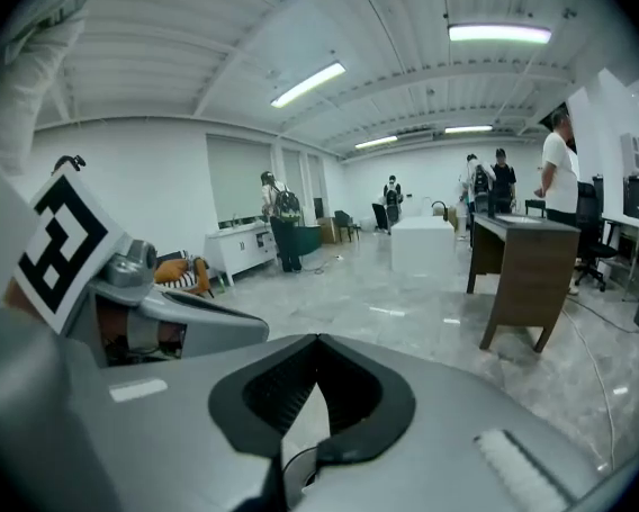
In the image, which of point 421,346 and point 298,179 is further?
point 298,179

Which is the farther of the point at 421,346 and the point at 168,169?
the point at 168,169

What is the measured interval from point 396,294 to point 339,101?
3.104 meters

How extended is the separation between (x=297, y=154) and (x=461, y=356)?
484.4 cm

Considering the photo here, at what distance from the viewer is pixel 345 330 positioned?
46.70 inches

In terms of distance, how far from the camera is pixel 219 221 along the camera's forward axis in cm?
265.4

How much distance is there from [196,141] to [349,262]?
10.347ft

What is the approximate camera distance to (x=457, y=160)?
334.3 centimetres

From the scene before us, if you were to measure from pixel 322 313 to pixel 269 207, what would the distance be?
1.526 meters

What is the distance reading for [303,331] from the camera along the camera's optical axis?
4.052ft

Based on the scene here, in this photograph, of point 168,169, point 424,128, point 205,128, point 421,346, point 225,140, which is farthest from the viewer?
point 424,128

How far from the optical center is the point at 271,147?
335.1cm

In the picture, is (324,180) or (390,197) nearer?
(390,197)

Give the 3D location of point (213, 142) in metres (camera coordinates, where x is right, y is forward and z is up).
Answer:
(-1.849, 2.329, 1.971)

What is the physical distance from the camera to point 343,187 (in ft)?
17.741

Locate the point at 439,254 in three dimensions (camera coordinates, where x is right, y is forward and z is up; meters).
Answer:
(1.330, 1.667, 0.007)

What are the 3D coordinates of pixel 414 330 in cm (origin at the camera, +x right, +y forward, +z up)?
(66.1, 104.7, -52.0)

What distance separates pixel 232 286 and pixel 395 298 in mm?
2108

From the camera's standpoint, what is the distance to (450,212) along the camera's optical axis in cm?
364.0

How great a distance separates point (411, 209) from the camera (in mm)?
4523

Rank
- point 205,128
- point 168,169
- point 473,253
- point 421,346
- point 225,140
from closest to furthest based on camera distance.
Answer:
point 421,346 → point 473,253 → point 168,169 → point 205,128 → point 225,140

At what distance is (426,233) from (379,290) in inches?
32.61

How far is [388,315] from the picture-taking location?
1.264 meters
